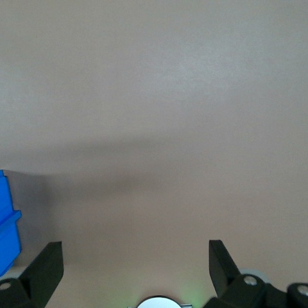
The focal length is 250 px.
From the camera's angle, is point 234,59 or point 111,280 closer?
point 234,59

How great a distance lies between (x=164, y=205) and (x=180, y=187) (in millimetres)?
64

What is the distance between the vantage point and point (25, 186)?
25.45 inches

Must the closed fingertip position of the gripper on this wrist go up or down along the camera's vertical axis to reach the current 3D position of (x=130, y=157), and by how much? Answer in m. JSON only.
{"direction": "up", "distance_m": 0.050}

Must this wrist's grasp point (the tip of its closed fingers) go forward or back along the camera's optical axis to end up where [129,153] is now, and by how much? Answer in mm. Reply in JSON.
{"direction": "forward", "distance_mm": 456}

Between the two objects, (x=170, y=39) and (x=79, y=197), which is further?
(x=79, y=197)

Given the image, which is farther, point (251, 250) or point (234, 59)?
point (251, 250)

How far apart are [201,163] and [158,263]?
303mm

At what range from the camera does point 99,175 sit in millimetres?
634

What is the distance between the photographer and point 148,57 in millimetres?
570

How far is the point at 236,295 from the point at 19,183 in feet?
2.208

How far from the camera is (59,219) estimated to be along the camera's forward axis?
663 millimetres

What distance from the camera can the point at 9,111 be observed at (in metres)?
0.607

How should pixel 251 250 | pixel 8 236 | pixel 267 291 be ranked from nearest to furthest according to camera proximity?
1. pixel 267 291
2. pixel 8 236
3. pixel 251 250

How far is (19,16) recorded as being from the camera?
0.560 m

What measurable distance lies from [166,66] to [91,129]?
23.4 centimetres

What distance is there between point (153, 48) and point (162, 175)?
11.86 inches

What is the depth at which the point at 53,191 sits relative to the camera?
0.647 meters

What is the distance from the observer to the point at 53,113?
1.983 ft

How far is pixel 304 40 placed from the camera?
55.2 centimetres

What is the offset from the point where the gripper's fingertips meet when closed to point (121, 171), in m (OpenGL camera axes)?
(-0.070, 0.017, -0.466)

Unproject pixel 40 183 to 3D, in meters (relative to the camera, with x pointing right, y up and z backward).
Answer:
(-0.296, -0.076, -0.643)

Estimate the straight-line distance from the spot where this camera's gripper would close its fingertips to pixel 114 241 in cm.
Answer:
54.6

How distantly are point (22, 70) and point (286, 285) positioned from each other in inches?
35.00

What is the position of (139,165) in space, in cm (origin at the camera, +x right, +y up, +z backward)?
(-3.8, -3.0, -62.5)

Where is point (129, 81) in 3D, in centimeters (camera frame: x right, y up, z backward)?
(-5.8, 17.0, -58.3)

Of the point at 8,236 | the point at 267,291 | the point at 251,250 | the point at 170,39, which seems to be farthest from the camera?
the point at 251,250
